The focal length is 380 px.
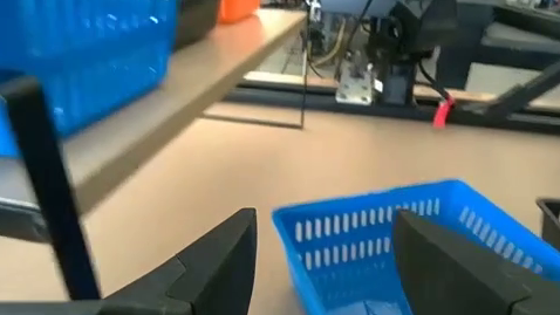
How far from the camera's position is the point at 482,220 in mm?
265

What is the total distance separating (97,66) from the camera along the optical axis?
13.7 centimetres

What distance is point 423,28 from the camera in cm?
46.3

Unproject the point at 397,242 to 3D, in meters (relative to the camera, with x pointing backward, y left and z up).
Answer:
(-0.100, -0.031, -0.023)

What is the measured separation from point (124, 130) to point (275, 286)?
0.170 m

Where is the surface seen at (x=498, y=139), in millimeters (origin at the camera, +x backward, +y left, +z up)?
(-483, -285, 23)

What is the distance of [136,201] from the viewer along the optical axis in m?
0.353

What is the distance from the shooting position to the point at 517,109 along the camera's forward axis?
0.501m

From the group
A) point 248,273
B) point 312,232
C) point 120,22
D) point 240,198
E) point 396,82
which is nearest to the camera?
point 248,273

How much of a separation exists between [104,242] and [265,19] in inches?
10.20

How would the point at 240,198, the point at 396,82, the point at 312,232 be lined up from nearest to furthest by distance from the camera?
the point at 312,232 → the point at 240,198 → the point at 396,82

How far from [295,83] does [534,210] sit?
379mm

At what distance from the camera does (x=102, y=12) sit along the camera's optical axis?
0.131 meters

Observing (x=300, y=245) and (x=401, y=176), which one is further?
(x=401, y=176)

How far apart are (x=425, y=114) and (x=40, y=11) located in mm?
500

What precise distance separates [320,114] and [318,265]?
1.025ft

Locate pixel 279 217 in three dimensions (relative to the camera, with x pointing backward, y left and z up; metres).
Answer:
(-0.247, 0.000, -0.039)

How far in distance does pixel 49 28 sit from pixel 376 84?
1.614 feet

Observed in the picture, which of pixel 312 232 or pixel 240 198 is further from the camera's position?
pixel 240 198

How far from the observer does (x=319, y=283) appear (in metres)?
0.266

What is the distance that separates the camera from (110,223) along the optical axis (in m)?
0.327

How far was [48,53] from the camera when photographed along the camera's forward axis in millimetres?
113

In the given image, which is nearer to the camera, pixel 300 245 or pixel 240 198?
pixel 300 245
